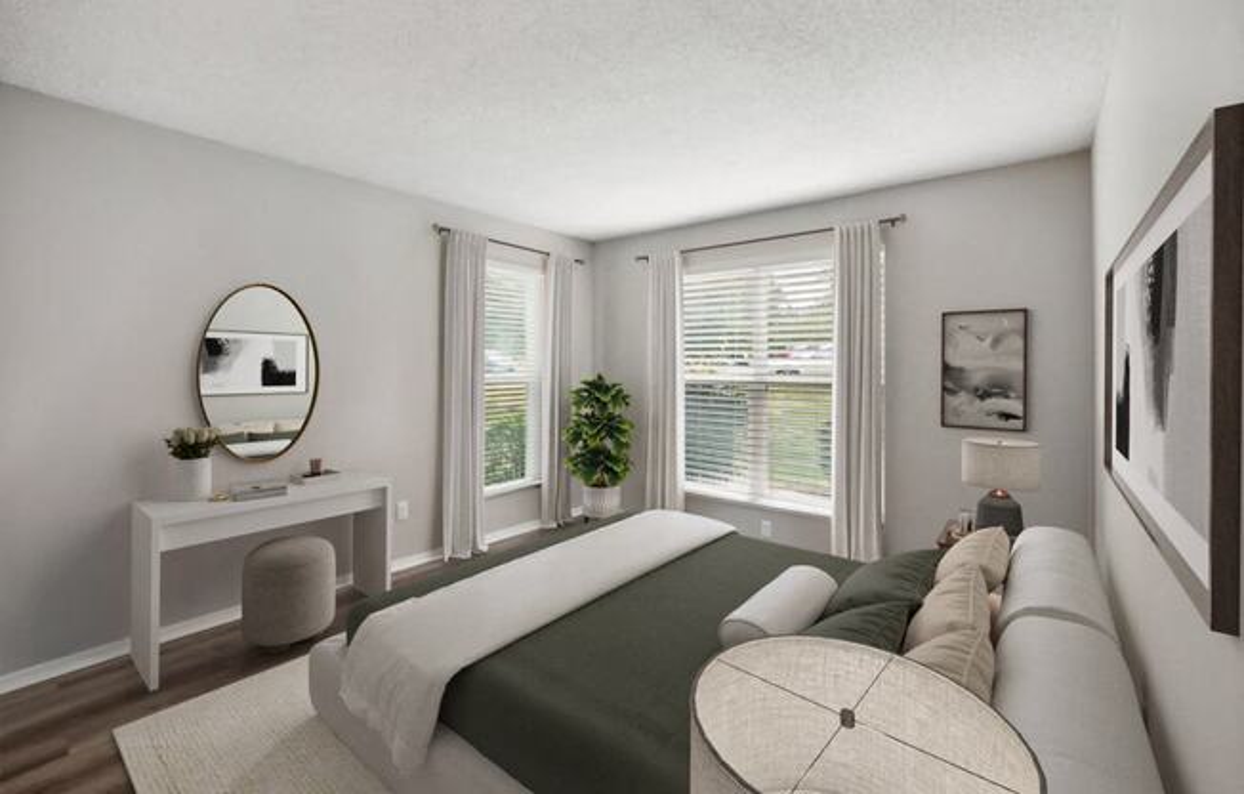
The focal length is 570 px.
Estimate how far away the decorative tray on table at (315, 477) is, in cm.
337.9
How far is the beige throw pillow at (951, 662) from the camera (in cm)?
121.4
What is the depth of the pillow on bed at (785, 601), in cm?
169.6
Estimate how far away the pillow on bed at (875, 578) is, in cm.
183.4
